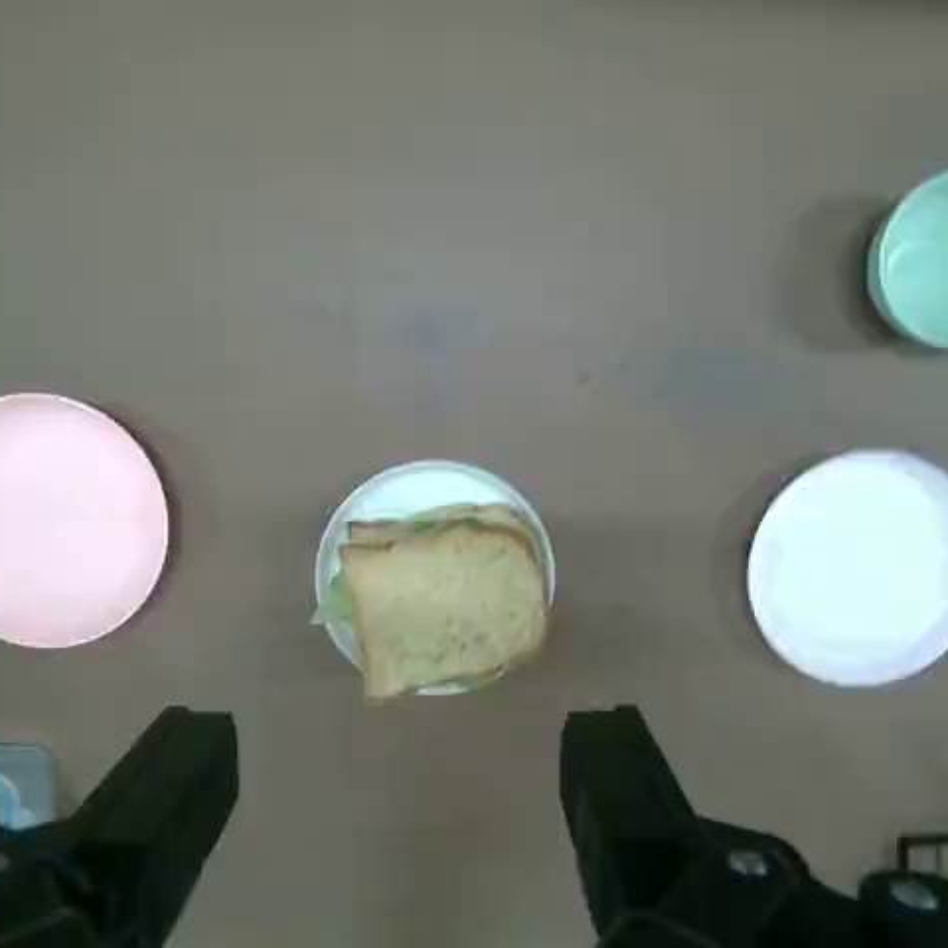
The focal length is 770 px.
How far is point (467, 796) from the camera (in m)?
0.633
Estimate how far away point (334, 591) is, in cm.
57.4
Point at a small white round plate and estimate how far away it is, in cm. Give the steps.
Pixel: (869, 548)
Opposite edges: (867, 451), (867, 686)
Span in pixels = 686 - 451 = 235 px
Real span: about 18.5 cm
Depth = focal length * real span / span in pixels = 770 * 18.5 / 235 = 60.6 cm
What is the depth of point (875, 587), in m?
0.600
